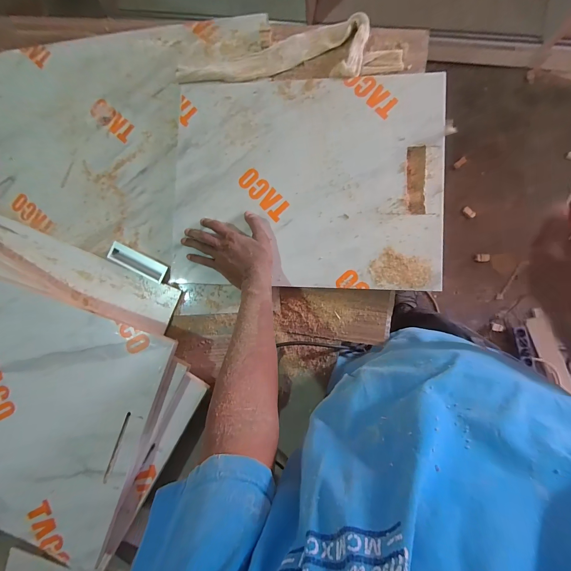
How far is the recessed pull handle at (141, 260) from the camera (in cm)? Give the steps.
Edge pixels: (108, 250), (168, 277)
Real size ≈ 13.1 cm
Size in pixels = √((168 − 108)² + (277 − 250)²) = 66 px
Focal length ≈ 290 px
Depth = focal length × real size / size in pixels = 290 × 13.1 / 66 = 57.6 cm
